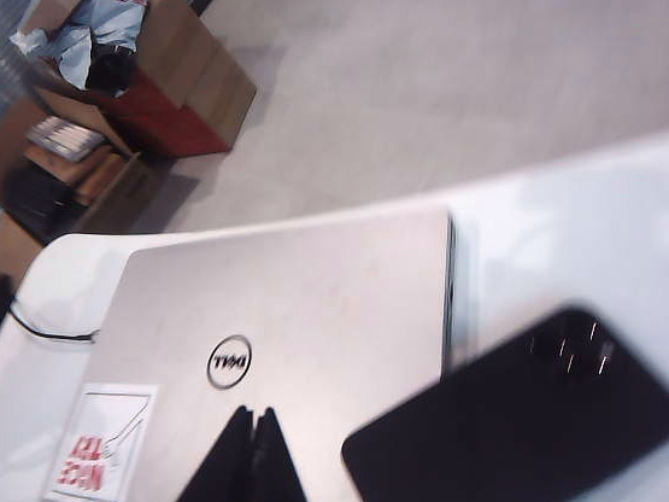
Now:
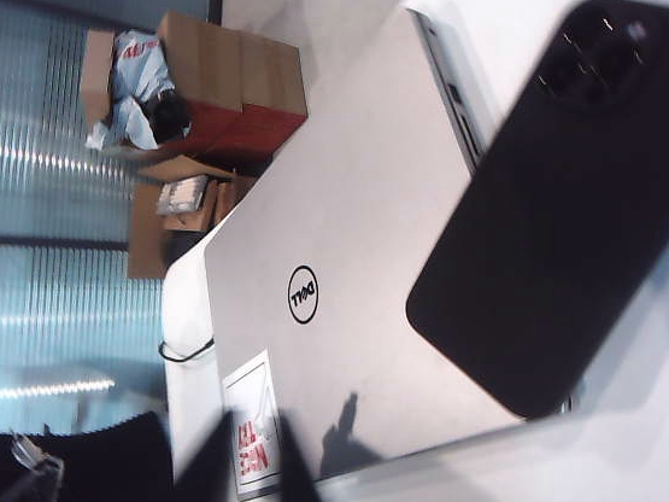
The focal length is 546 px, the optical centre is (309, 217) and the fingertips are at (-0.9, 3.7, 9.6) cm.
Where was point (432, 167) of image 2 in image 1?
[411, 346]
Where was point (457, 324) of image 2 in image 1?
[385, 484]
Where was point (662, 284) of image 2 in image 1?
out of view
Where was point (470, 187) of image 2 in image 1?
[440, 386]
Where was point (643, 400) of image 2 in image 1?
out of view
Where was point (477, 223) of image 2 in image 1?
[433, 418]
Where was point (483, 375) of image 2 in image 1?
out of view
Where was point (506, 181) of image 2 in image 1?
[469, 399]
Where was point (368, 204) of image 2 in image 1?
[339, 334]
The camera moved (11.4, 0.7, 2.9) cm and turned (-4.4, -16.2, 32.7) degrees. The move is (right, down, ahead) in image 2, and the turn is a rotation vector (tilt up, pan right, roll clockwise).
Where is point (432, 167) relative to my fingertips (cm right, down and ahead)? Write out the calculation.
In image 1: (411, 346)
Lens distortion: small
Without the rotation = (411, 346) rotated by (4.4, 16.2, -32.7) degrees = (624, 188)
Disparity in x = 624 - 432 = 192 px
Pixels from centre = 624 - 309 = 315 px
Depth = (focal length * move right - pixels from centre * move ahead) / disparity = (546 * 11.4 - 315 * 2.9) / 192 = (6224.4 - 913.5) / 192 = 5310.9 / 192 = 27.7 cm
Right of the camera = (x - centre x) * depth / focal length = (432 - 309) * 27.7 / 546 = 6.2 cm
Down from the camera = (y - centre y) * depth / focal length = (167 - 217) * 27.7 / 546 = -2.5 cm
Offset = (right, down, depth) - fingertips = (6.2, -2.5, 27.7) - (-0.9, 3.7, 9.6) = (7.1, -6.2, 18.1) cm
Between the fingers? no
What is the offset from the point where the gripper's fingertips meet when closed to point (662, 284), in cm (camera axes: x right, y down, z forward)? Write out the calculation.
In image 1: out of view, so can't triangulate
Depth by eye ≈ 20.2 cm
Right of the camera ≈ 12.9 cm
Down from the camera ≈ 2.4 cm
Offset = (right, down, depth) - fingertips = (12.9, 2.4, 20.2) - (-0.9, 3.7, 9.6) = (13.8, -1.3, 10.6) cm
Between the fingers? no
